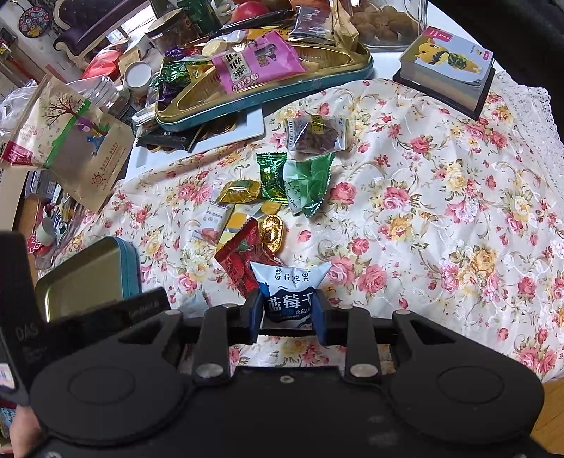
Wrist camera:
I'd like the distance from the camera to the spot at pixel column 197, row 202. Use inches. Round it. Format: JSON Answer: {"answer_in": 11}
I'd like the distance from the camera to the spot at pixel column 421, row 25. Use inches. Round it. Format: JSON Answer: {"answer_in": 10}
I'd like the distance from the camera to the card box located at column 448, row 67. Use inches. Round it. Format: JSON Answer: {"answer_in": 9}
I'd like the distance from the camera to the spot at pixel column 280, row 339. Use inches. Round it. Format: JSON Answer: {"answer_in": 9}
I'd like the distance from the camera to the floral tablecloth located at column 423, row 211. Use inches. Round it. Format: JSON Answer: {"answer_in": 9}
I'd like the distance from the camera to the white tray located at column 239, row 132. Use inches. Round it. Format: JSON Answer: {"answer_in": 12}
